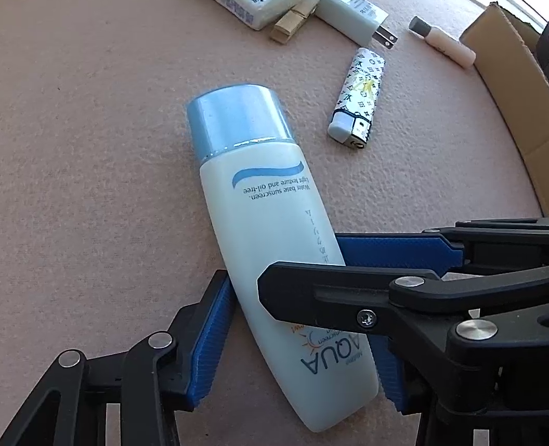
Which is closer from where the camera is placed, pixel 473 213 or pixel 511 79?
pixel 473 213

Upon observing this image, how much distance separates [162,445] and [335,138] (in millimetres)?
156

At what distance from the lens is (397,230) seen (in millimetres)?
161

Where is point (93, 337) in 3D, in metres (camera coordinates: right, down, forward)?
(-0.071, 0.046, 0.106)

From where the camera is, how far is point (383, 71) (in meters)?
0.200

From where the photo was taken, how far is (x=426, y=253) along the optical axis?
11.5 cm

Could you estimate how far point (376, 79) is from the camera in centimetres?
17.9

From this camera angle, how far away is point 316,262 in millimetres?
111

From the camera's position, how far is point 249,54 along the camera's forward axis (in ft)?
0.554

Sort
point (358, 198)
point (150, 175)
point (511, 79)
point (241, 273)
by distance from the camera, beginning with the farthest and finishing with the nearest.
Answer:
1. point (511, 79)
2. point (358, 198)
3. point (150, 175)
4. point (241, 273)

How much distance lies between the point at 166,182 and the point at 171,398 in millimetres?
92

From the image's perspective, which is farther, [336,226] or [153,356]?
[336,226]

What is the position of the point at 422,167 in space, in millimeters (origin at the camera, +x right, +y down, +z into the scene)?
(92, -34, 181)

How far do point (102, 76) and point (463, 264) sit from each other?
192mm

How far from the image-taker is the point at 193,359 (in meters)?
0.077

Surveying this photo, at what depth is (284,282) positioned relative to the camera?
0.302ft

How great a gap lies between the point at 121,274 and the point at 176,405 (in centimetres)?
6.6

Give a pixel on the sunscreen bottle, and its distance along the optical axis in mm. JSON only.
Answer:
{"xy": [274, 236], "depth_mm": 108}
